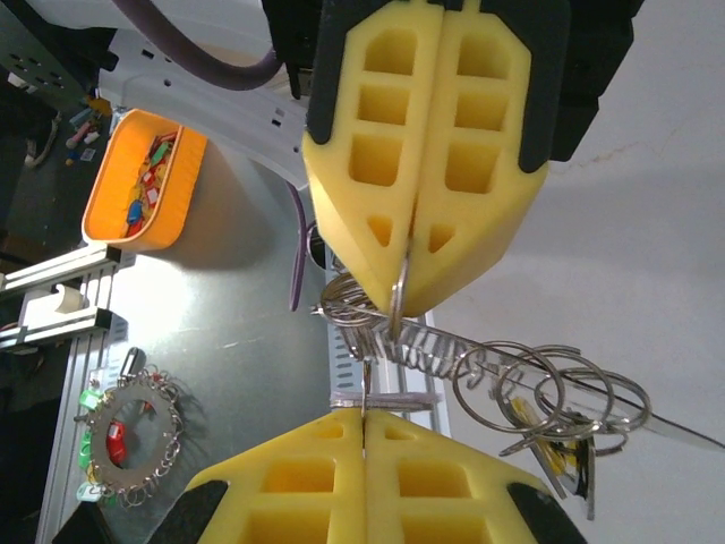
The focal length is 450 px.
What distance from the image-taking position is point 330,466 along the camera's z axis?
71 mm

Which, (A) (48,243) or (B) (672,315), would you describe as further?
(A) (48,243)

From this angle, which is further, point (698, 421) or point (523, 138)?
point (698, 421)

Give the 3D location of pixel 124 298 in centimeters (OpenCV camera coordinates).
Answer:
(-36.7, 4.1, 68.7)

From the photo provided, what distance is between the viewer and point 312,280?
558mm

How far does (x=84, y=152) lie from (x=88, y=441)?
232.6 centimetres

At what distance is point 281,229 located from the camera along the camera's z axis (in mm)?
603

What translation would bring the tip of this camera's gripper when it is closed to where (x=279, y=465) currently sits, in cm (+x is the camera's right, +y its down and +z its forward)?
(-1.4, -0.3, -2.3)

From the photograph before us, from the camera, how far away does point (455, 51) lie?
0.306 feet

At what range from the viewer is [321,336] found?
525 mm

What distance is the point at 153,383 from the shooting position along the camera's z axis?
59.2 centimetres

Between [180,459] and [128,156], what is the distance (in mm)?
496

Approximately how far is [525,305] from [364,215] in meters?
0.392

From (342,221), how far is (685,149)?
1.576 feet

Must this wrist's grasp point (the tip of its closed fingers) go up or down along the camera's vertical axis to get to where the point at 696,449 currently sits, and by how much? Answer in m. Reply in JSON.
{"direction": "down", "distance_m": 0.108}

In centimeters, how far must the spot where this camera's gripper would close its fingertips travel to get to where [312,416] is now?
42.4

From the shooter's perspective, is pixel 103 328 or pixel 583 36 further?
pixel 103 328

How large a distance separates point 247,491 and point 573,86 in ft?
0.437

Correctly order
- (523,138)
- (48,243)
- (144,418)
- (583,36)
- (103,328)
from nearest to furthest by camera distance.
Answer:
1. (523,138)
2. (583,36)
3. (144,418)
4. (103,328)
5. (48,243)

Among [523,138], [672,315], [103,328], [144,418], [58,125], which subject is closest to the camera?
[523,138]

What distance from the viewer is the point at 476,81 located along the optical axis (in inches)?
3.63

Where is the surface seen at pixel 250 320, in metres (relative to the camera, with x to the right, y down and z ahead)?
(-0.141, 0.062, 0.574)

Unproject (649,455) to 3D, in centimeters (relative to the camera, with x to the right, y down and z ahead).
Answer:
(23.8, 15.1, 36.3)

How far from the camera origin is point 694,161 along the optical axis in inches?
16.67

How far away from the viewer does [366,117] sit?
0.321 feet

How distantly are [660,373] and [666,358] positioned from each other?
1.4 centimetres

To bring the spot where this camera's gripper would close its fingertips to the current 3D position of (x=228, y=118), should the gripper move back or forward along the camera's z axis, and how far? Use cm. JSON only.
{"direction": "forward", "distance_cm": 26.6}
